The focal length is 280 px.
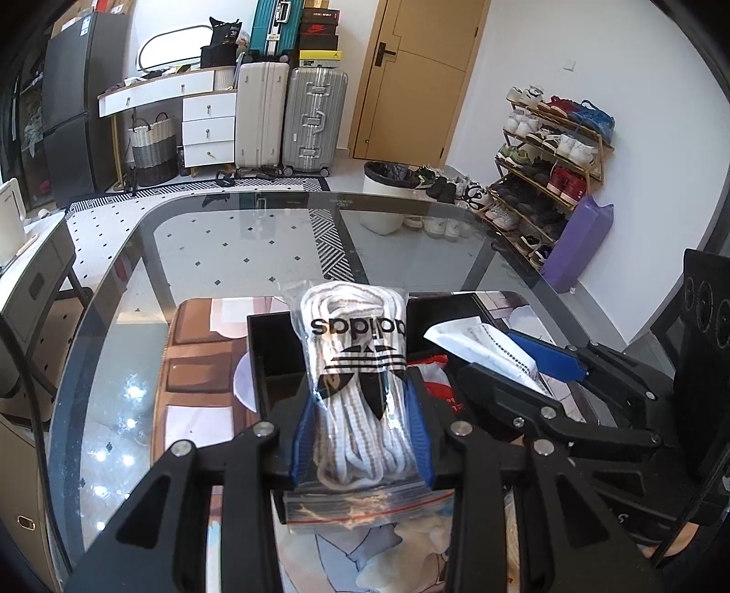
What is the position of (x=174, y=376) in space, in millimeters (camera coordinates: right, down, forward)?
(-154, 60, 186)

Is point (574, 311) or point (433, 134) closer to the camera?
point (574, 311)

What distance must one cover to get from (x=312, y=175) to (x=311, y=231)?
58.35 inches

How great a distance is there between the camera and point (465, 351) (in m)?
0.126

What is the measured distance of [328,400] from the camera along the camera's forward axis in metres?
0.097

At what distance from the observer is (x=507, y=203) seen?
1.452m

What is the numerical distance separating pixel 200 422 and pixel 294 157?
68.14 inches

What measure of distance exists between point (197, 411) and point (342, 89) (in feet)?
5.693

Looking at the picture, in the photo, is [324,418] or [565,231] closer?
[324,418]

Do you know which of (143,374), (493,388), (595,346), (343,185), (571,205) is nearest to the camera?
(493,388)

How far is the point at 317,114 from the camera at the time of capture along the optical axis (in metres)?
1.369

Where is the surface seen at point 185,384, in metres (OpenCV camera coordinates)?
(-0.141, 0.065, 0.183)

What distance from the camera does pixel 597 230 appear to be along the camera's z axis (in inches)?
38.16

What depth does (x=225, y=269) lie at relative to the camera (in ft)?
0.959

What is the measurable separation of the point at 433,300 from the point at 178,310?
23.6cm

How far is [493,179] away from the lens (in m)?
1.816

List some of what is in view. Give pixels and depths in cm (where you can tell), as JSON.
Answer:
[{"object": "black open box", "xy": [269, 346], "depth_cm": 17.5}, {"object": "glass table", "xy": [227, 237]}, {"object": "picture mat", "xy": [195, 365], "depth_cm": 19.8}]

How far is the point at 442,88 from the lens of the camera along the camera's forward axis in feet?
5.739
